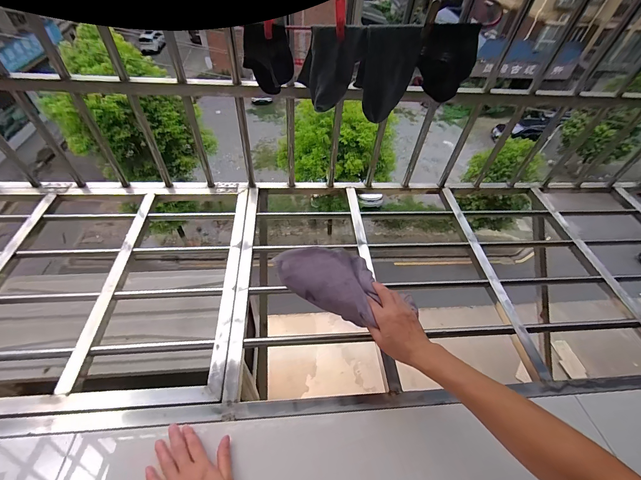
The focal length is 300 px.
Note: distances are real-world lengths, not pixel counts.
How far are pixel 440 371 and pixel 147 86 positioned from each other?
2.406 feet

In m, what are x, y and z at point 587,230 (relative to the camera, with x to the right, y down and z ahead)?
(0.929, -0.034, 1.028)

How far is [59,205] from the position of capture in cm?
75.4

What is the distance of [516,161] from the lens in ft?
2.819

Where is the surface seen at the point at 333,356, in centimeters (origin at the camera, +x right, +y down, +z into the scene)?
(7.2, 63.2, 161.0)

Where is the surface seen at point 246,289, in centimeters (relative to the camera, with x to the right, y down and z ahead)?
(-15.5, 10.3, 61.7)

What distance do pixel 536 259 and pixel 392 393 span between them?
66.9 centimetres

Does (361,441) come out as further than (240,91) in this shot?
No

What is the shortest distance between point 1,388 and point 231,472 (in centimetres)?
65.3

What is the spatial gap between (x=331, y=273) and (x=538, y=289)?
0.762 metres

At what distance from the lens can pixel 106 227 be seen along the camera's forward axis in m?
0.799

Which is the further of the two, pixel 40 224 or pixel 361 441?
pixel 40 224

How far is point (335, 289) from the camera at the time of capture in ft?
1.540

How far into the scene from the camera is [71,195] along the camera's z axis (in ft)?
2.554

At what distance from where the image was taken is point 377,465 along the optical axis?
1.474 feet

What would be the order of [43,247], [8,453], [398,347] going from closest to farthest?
[398,347] < [43,247] < [8,453]

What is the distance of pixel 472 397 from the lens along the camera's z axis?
1.130ft

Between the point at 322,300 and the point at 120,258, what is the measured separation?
0.477 m

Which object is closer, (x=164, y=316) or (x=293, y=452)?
(x=293, y=452)

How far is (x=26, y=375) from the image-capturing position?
2.260 feet

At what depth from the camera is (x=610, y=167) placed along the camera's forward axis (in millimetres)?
869

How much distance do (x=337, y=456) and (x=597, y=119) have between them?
3.235ft

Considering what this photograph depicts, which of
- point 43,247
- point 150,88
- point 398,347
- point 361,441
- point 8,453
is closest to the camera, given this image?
point 398,347
